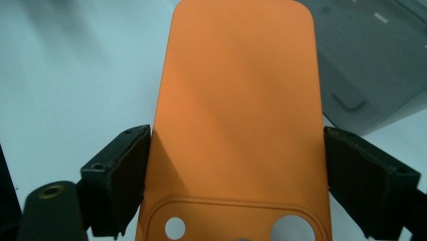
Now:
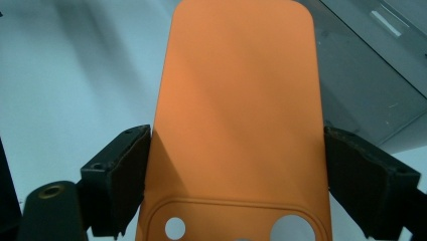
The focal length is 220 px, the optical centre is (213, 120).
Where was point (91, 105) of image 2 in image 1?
[86, 90]
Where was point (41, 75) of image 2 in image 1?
[33, 62]
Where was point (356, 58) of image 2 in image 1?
[357, 33]
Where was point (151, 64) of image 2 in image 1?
[148, 47]
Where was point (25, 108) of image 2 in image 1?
[17, 96]
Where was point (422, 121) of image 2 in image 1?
out of view
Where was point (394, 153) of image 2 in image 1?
[403, 124]
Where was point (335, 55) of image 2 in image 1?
[336, 30]
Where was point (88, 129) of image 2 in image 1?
[84, 113]
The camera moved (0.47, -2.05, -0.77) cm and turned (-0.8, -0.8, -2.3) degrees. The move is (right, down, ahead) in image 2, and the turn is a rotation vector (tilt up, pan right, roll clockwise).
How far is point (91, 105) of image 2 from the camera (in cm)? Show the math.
In image 1: (86, 90)
Lens distortion: small
Corrected for the turn = (86, 90) rotated by (0.8, 0.8, 2.3) degrees = (91, 82)
Disparity in y = 82 - 105 = -23 px
Pixels from centre = 82 - 120 = -38 px
Depth = (focal length · move down - pixels from centre · move ahead) / disparity = (220 · (-2.05) - (-38) · (-0.77)) / (-23) = (-451 - 29.26) / (-23) = -480.26 / (-23) = 20.9 cm
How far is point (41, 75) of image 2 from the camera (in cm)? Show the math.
In image 1: (33, 62)
Lens distortion: small
Corrected for the turn = (33, 62) rotated by (0.8, 0.8, 2.3) degrees = (40, 52)
Disparity in y = 52 - 75 = -23 px
Pixels from centre = 52 - 120 = -68 px
Depth = (focal length · move down - pixels from centre · move ahead) / disparity = (220 · (-2.05) - (-68) · (-0.77)) / (-23) = (-451 - 52.36) / (-23) = -503.36 / (-23) = 21.9 cm
